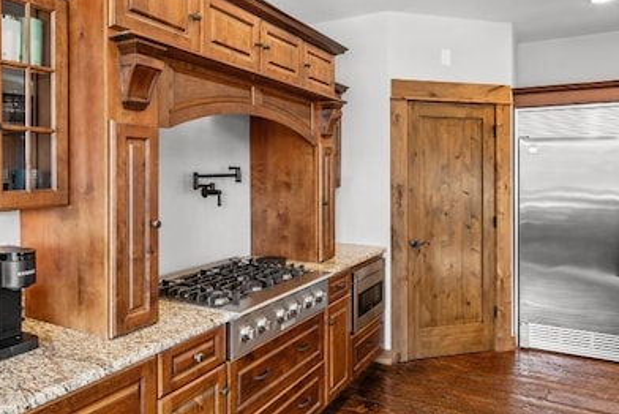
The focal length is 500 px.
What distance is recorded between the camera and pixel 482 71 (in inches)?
160

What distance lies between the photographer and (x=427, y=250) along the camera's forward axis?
13.2 ft

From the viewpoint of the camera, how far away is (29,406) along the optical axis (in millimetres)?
1306

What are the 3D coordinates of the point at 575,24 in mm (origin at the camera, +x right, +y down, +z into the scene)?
(2219, -1532, 4221)

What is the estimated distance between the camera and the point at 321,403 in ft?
9.68

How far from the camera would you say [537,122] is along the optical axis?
4.12 m

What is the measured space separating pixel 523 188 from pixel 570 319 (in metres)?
1.10

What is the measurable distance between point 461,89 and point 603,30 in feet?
5.12

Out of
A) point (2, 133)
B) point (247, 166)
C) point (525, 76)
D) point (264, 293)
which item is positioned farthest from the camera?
point (525, 76)

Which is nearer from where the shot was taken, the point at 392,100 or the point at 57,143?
the point at 57,143

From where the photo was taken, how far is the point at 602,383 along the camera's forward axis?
3646 mm

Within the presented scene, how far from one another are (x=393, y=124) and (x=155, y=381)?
2723mm

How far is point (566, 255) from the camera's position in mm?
4106

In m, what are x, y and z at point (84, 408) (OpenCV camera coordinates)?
(-0.67, 0.60, 1.50)

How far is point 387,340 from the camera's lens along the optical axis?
3.96 m

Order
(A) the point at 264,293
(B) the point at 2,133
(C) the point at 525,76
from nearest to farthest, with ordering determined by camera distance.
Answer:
1. (B) the point at 2,133
2. (A) the point at 264,293
3. (C) the point at 525,76

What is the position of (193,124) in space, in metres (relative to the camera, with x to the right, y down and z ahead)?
(-0.72, -0.52, 3.06)

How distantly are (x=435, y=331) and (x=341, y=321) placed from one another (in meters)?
1.20

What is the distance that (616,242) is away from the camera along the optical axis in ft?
12.9

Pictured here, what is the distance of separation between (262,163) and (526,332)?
264cm

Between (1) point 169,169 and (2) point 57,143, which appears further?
(1) point 169,169

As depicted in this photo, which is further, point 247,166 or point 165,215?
point 247,166

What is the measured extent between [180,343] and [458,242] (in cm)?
279
